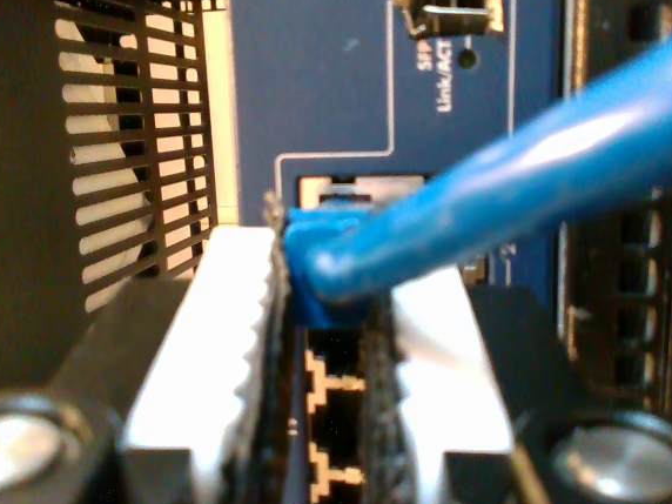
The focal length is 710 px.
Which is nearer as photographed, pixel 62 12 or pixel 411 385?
pixel 411 385

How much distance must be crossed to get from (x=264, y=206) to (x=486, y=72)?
1.40 inches

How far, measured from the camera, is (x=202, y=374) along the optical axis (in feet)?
0.243

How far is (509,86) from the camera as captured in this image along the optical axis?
0.305ft

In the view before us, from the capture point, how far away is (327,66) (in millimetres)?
97

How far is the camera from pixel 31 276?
0.313 m

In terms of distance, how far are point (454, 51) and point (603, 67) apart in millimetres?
19

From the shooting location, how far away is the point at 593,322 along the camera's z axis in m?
0.088

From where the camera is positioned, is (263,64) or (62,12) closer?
(263,64)

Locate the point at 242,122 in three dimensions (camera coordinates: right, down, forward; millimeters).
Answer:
(-13, -18, 101)

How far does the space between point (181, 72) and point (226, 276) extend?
0.405m

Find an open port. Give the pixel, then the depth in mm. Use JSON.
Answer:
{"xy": [354, 194], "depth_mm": 100}

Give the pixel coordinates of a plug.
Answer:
(320, 276)

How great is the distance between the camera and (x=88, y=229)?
1.160 feet

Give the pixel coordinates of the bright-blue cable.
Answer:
(518,174)

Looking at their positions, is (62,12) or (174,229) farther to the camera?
(174,229)

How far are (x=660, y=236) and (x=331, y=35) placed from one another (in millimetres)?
49

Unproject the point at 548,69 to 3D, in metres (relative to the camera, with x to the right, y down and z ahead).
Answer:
(0.027, -0.023, 0.092)

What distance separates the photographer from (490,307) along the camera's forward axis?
8.6cm

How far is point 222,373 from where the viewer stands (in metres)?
0.074
